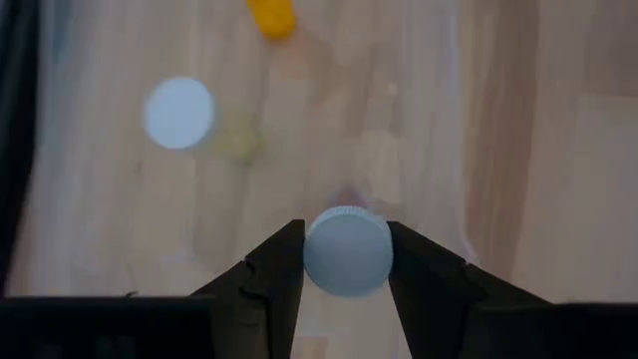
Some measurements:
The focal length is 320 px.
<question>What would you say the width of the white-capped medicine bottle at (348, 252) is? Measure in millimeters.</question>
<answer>Probably around 24 mm.</answer>
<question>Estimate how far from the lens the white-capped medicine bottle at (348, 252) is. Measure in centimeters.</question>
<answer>Depth: 8.9 cm.</answer>
